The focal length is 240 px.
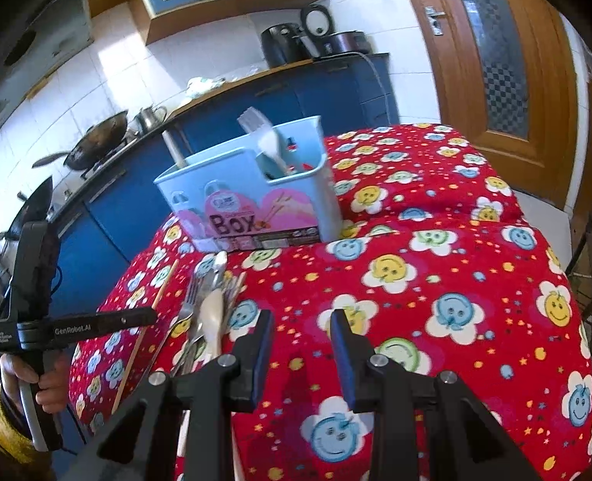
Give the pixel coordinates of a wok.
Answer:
[95,141]

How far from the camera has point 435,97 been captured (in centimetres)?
100.2

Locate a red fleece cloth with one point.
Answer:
(435, 228)

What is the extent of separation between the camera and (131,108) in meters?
0.82

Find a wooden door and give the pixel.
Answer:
(504, 66)

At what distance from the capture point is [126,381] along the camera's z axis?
16.3 centimetres

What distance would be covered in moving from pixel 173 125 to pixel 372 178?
64.5 cm

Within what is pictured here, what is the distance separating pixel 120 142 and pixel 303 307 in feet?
3.26

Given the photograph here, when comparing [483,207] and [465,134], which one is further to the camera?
[465,134]

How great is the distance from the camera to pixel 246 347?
0.273 feet

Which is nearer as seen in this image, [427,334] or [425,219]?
[427,334]

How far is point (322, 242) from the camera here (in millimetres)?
230

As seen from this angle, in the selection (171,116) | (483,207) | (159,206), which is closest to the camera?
(483,207)

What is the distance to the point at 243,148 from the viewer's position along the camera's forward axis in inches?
7.06

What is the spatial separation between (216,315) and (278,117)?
2.738ft

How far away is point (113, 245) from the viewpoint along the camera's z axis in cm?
59.3

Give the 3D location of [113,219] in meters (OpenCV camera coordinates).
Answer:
(-0.566, -0.076, 0.572)

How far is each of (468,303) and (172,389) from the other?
0.17 m

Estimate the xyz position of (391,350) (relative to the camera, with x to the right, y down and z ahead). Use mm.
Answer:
(57, 64, 121)

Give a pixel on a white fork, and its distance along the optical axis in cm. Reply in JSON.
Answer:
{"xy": [261, 133], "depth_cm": 22.6}

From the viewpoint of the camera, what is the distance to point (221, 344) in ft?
0.56
